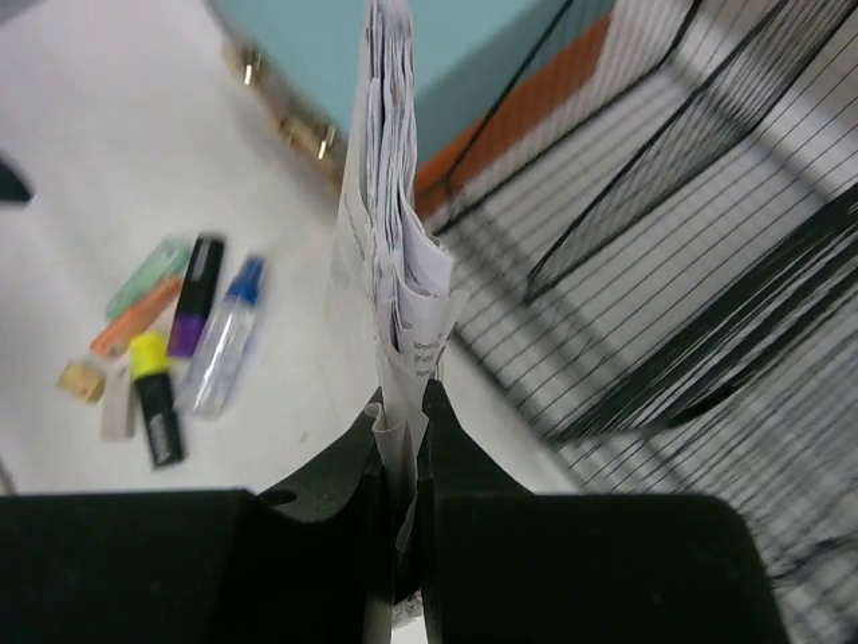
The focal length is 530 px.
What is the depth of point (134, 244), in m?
0.453
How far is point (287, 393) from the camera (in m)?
0.409
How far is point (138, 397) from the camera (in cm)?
41.5
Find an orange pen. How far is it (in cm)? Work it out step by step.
Position in the image: (111, 342)
Endpoints: (100, 355), (177, 277)
Apparent span = √((177 - 100)² + (355 - 277)²) = 110 px
True span ≈ 8.3 cm
Distance from the camera = focal length · true span / apparent span = 530 · 8.3 / 110 = 40.0 cm
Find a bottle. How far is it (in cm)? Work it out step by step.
Position in the image: (212, 372)
Endpoints: (195, 413), (258, 256)
Apparent span = √((258 - 195)² + (413 - 256)²) = 169 px
True span ≈ 13.3 cm
Distance from the camera = focal length · true span / apparent span = 530 · 13.3 / 169 = 41.7 cm
